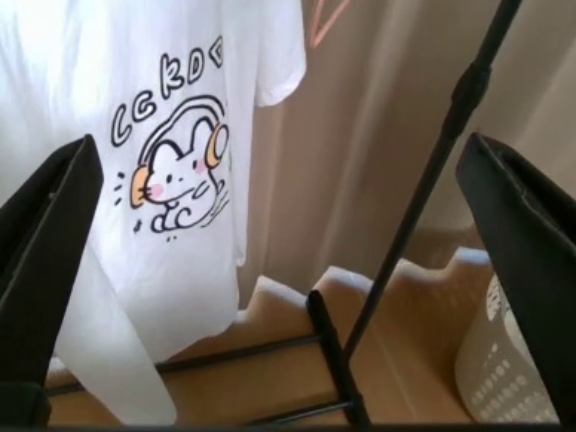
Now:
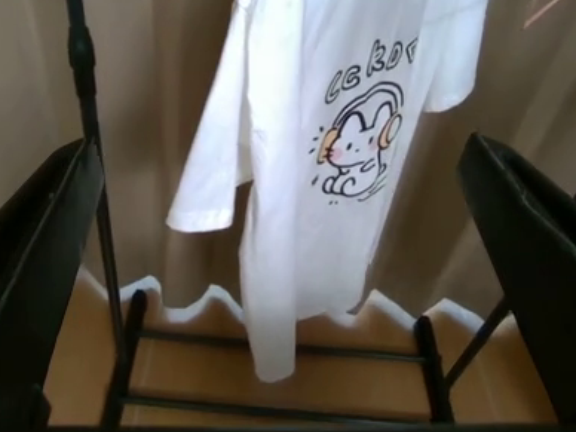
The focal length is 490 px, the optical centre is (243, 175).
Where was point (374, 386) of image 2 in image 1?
[277, 379]
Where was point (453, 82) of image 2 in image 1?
[281, 69]
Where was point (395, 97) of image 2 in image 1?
[212, 109]
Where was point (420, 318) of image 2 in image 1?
[310, 294]
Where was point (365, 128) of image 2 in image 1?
[183, 154]
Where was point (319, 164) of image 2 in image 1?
[137, 208]
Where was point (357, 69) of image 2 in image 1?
[147, 94]
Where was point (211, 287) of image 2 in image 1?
hidden
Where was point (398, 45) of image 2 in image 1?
[197, 52]
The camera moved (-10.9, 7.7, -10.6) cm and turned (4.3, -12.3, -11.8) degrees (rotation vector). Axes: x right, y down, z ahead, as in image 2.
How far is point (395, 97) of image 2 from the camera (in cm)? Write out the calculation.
Match in image 1: (212, 109)
Lens distortion: small
Corrected for the turn = (212, 109) rotated by (-4.3, 12.3, 11.8) degrees = (327, 151)
Disparity in x = 327 - 395 = -68 px
Pixels from centre = 327 - 243 = 84 px
Depth = (focal length · move right - pixels from centre · move ahead) / disparity = (490 · (-10.9) - 84 · (-10.6)) / (-68) = (-5341 - (-890.4)) / (-68) = -4450.6 / (-68) = 65.5 cm
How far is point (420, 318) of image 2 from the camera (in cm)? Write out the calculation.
Match in image 1: (310, 294)
Lens distortion: small
Corrected for the turn = (310, 294) rotated by (-4.3, 12.3, 11.8) degrees = (392, 364)
Disparity in y = 364 - 318 = 46 px
Pixels from centre = 364 - 175 = 189 px
Depth = (focal length · move down - pixels from centre · move ahead) / disparity = (490 · 7.7 - 189 · (-10.6)) / 46 = (3773 - (-2003.4)) / 46 = 5776.4 / 46 = 125.6 cm
